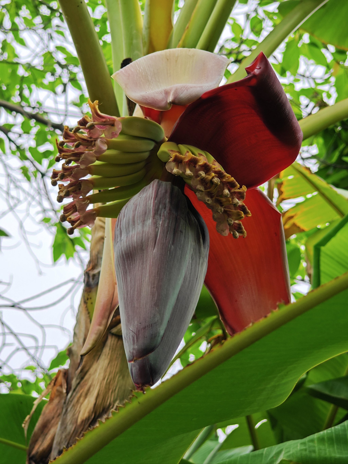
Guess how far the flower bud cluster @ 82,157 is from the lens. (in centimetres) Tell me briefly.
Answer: The flower bud cluster @ 82,157 sits 68.3 centimetres from the camera.
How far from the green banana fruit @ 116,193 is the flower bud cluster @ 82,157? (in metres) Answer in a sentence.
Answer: As the crow flies, the flower bud cluster @ 82,157 to the green banana fruit @ 116,193 is 0.087 metres.
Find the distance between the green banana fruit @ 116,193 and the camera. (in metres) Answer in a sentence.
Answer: The distance from the camera to the green banana fruit @ 116,193 is 0.756 metres.
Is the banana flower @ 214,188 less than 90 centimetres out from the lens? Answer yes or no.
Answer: yes
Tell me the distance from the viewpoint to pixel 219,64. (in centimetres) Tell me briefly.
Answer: The camera is separated from pixel 219,64 by 69.5 centimetres.
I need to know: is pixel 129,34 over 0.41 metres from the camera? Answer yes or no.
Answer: yes
